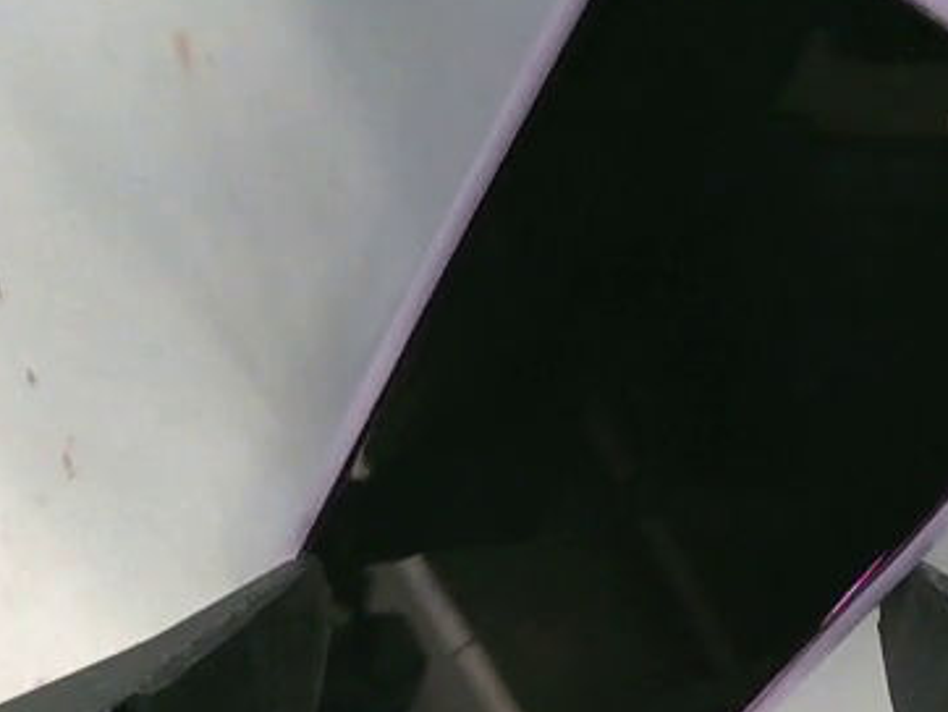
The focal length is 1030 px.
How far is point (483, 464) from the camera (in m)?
0.15
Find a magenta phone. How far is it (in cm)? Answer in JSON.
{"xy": [794, 236], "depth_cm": 12.5}
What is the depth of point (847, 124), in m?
0.12
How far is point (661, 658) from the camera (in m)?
0.16
